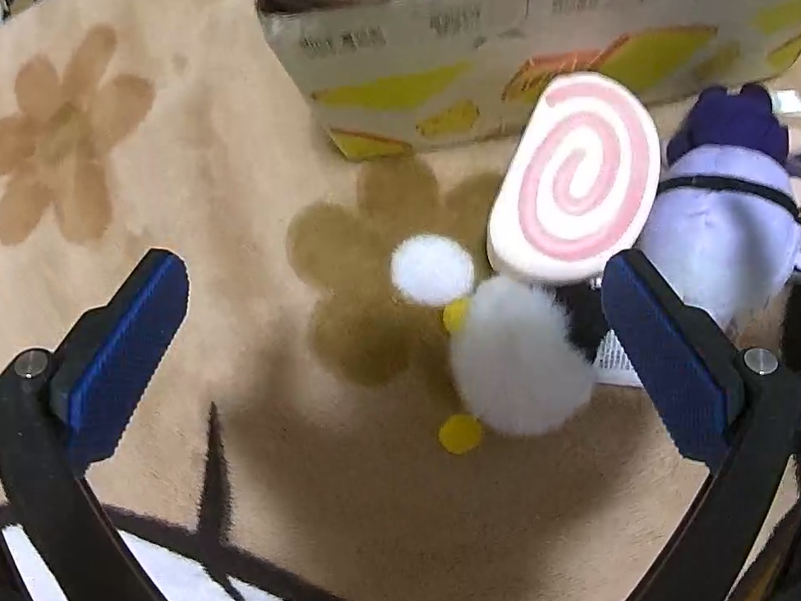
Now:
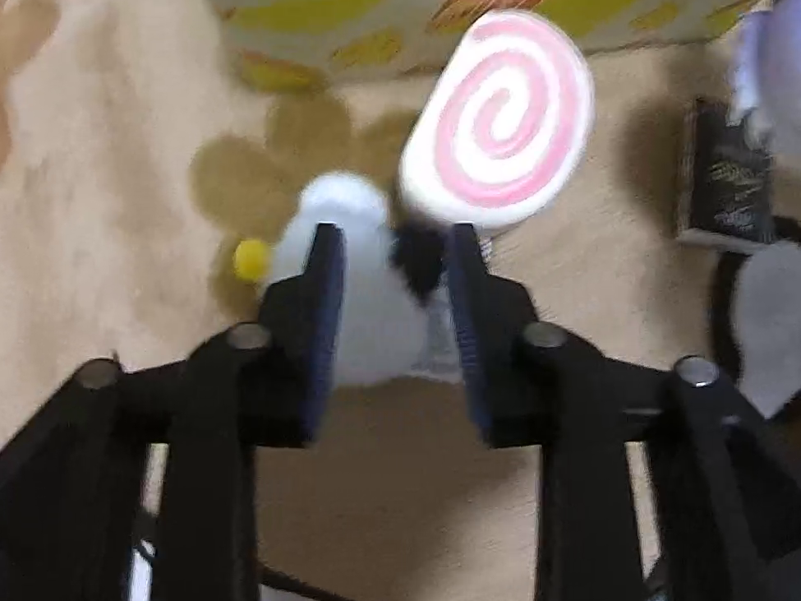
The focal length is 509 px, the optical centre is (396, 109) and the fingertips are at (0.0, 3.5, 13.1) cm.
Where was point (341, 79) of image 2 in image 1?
[424, 148]
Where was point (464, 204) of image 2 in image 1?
[549, 259]
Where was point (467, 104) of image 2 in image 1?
[546, 166]
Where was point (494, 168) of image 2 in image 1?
[575, 224]
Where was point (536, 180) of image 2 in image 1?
[613, 231]
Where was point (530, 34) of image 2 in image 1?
[598, 94]
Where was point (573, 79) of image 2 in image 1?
[641, 132]
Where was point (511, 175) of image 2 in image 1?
[590, 228]
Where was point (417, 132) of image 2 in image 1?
[502, 196]
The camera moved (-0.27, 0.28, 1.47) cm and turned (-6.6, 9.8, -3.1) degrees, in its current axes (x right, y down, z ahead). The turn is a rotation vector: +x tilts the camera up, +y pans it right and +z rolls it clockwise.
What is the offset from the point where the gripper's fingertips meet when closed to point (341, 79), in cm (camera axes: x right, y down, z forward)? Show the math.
In image 1: (424, 148)
Lens distortion: small
With the camera's turn undone = (424, 148) rotated by (6.6, -9.8, 3.1) degrees = (336, 88)
Parallax in y = 88 - 79 = 9 px, too small to triangulate
Depth by eye: about 21.4 cm
Right of the camera = (x - centre x) * depth / focal length = (341 - 396) * 21.4 / 509 = -2.3 cm
Down from the camera = (y - centre y) * depth / focal length = (79 - 109) * 21.4 / 509 = -1.3 cm
From the fingertips = (right, down, depth) - fingertips = (-2.3, -1.3, 21.4) - (0.0, 3.5, 13.1) = (-2.3, -4.8, 8.3) cm
Between the fingers? no
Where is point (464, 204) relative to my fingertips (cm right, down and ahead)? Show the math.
In image 1: (549, 259)
Lens distortion: too large to triangulate
Depth by eye: about 15.3 cm
Right of the camera = (x - centre x) * depth / focal length = (464 - 396) * 15.3 / 509 = 2.0 cm
Down from the camera = (y - centre y) * depth / focal length = (204 - 109) * 15.3 / 509 = 2.9 cm
From the fingertips = (right, down, depth) - fingertips = (2.0, 2.9, 15.3) - (0.0, 3.5, 13.1) = (2.0, -0.6, 2.2) cm
Between the fingers? no
